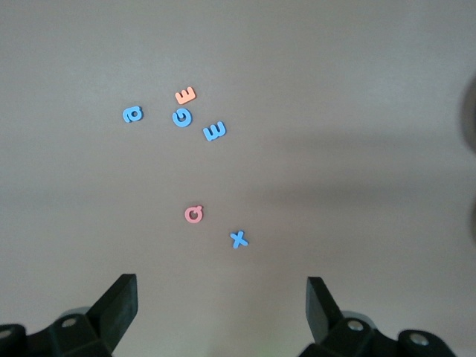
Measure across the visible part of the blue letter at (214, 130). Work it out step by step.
Actual size ≈ 3.8 cm
Endpoints: (204, 135), (224, 126)
Size in the image = √((224 − 204)² + (135 − 126)²) = 22 px
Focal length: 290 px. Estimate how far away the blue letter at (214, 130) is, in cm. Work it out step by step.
Distance from the camera = focal length × actual size / size in the image = 290 × 3.8 / 22 = 50.1 cm
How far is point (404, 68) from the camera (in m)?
0.49
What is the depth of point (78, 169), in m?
0.54
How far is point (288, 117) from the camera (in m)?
0.51
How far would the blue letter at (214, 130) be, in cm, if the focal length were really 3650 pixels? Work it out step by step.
Distance from the camera = focal length × actual size / size in the image = 3650 × 3.8 / 22 = 630.5 cm
